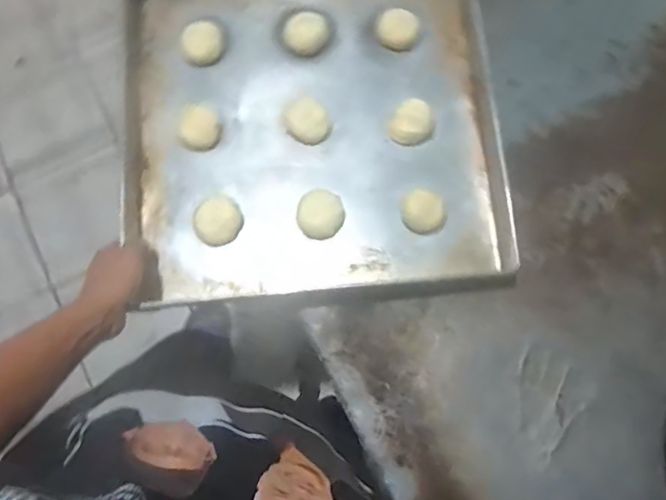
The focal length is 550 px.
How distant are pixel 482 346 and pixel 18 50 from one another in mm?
1620

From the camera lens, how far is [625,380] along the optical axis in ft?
2.206

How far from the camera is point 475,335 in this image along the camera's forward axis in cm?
69.0

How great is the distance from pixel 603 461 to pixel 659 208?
1.134ft

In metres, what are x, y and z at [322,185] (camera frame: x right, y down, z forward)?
(-0.013, -0.086, 0.728)

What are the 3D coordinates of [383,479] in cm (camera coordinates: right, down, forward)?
(6.1, 27.2, 66.3)

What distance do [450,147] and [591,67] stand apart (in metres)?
0.232

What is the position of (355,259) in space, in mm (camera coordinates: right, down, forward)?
(29, 12, 705)

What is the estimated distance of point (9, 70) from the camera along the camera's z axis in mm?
1587

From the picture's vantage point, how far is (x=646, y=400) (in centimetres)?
66.8

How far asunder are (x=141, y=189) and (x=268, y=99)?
0.207m

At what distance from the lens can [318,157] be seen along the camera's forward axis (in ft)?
2.406

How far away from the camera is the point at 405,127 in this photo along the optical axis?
716 mm

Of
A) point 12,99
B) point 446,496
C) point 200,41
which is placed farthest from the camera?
point 12,99

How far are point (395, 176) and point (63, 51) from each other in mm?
1356

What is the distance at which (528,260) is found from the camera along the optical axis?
692mm

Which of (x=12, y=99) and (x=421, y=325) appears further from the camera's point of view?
(x=12, y=99)

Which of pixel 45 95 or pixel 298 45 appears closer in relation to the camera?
pixel 298 45

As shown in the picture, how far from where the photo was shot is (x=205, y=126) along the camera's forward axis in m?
0.729

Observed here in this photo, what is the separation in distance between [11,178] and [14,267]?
245 millimetres

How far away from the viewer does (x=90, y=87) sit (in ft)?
5.235

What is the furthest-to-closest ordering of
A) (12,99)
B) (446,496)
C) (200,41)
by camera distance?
(12,99), (200,41), (446,496)

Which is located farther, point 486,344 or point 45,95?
point 45,95
